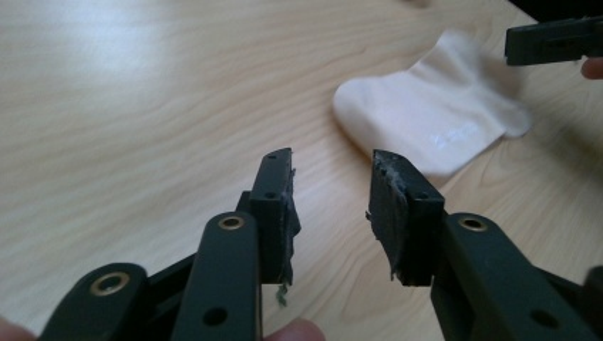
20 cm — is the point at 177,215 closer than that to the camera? Yes.
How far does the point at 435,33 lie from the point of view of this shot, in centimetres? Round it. 30 cm.
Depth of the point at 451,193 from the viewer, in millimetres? 179 mm.
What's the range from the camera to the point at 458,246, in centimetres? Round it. 6 cm.
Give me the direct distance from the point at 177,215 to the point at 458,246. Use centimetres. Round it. 10 cm.
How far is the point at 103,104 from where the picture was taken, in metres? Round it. 0.14 m.
